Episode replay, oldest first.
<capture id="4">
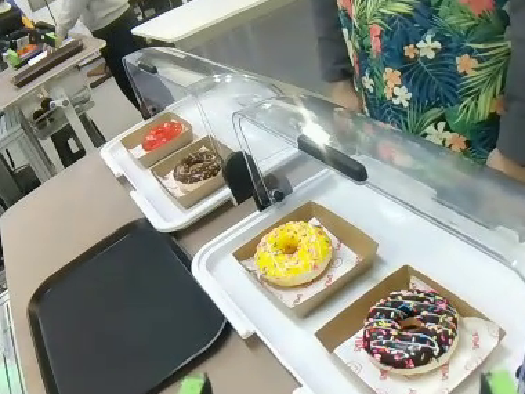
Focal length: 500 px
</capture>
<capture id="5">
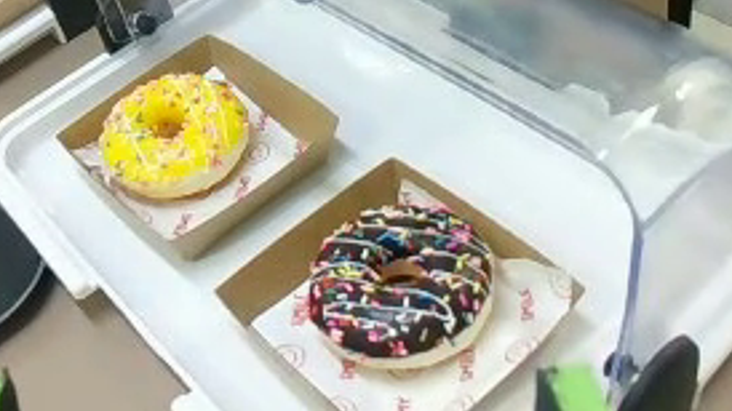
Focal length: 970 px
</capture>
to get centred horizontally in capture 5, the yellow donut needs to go right.
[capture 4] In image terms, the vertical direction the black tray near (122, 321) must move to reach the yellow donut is up.
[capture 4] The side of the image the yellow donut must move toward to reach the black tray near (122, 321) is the left.
